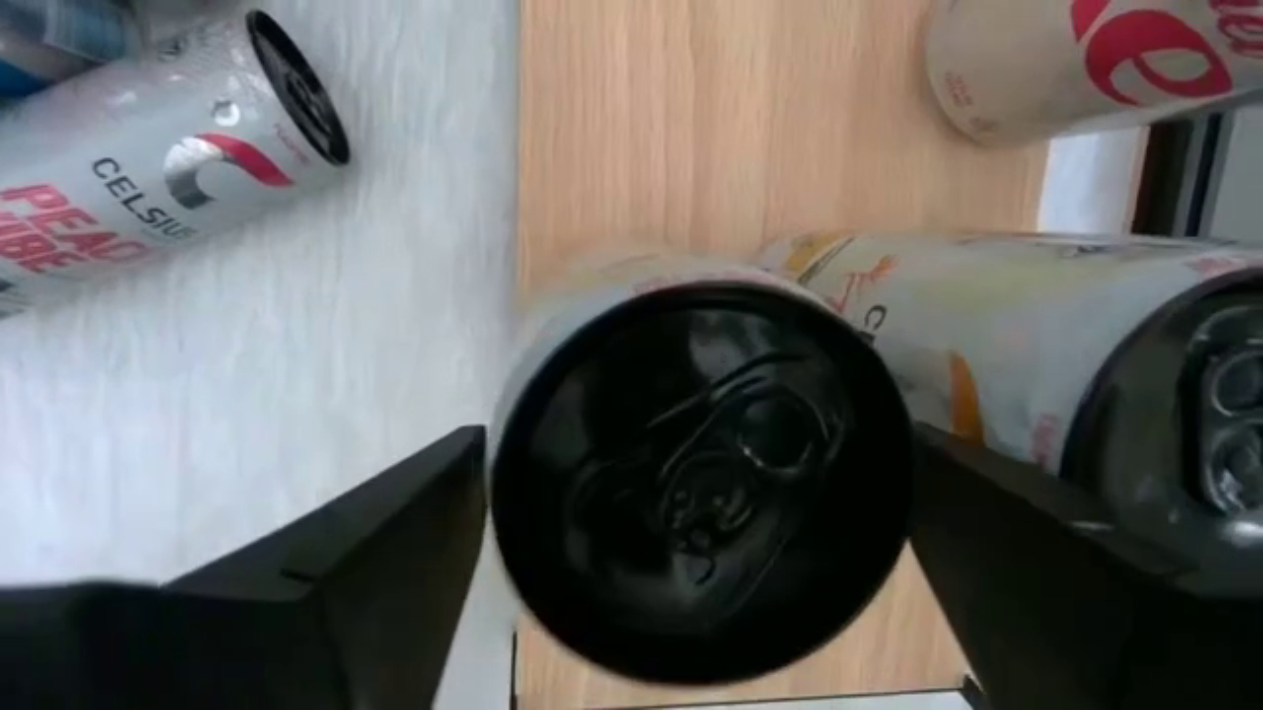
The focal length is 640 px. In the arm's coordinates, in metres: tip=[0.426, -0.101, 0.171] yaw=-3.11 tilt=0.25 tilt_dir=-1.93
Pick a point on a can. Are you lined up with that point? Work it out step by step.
Can: pixel (701, 480)
Going straight down, the gripper lands at: (690, 463)
Error right in the picture ≈ -0.002 m
Error up in the picture ≈ 0.002 m
Picture right, in the arm's axes = (cos(yaw), sin(yaw)) = (cos(-3.11), sin(-3.11)) = (-1.000, -0.032)
Picture up, in the arm's axes = (-sin(yaw), cos(yaw)) = (0.032, -1.000)
Move = error right × picture right + error up × picture up = -0.002 × (-1.000, -0.032) + 0.002 × (0.032, -1.000) = (0.002, -0.002) m
Goal = tip + move = (0.426, -0.101) + (0.002, -0.002) = (0.428, -0.103) m
Distance to move = √(0.002² + (-0.002)²) = 0.003 m
Lined up (within 0.02 m)? 0.003 < 0.02, so yes
